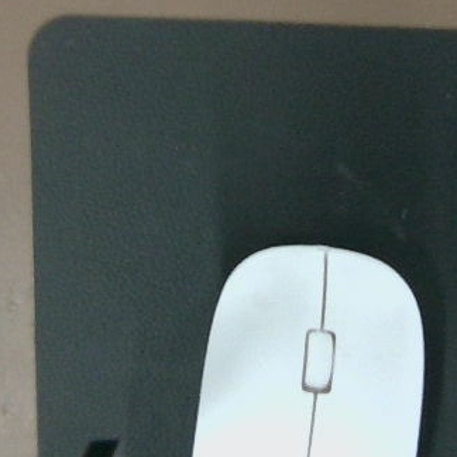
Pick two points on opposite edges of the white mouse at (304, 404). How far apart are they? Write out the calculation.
Actual size: about 5.6 cm
Edge pixels: (202, 392), (419, 419)
Apparent size = sqrt((419 - 202)^2 + (419 - 392)^2) = 219 px
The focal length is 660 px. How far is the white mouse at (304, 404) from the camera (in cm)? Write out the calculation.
Distance = focal length * actual size / apparent size = 660 * 5.6 / 219 = 16.9 cm
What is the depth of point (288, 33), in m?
0.172
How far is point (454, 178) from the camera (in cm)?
18.1
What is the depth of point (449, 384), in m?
0.190
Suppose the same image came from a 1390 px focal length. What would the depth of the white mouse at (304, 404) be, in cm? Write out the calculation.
Distance = focal length * actual size / apparent size = 1390 * 5.6 / 219 = 35.5 cm
